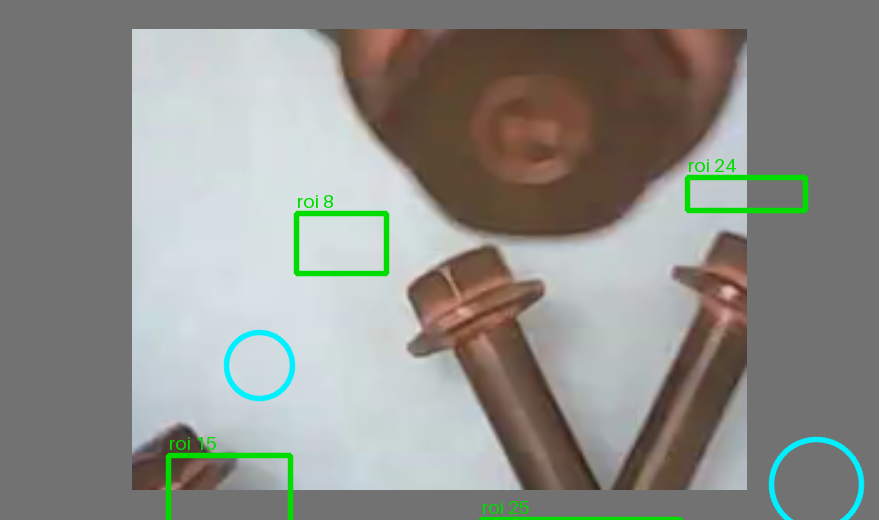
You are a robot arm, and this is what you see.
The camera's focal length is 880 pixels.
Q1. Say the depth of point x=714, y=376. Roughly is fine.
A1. ~248 mm

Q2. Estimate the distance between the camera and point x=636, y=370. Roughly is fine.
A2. ~276 mm

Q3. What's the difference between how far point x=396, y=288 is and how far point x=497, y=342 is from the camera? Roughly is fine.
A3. ~41 mm

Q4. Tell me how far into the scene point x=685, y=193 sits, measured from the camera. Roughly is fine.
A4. ~276 mm

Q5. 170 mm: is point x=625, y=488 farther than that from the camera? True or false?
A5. true

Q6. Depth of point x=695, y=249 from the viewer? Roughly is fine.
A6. ~276 mm

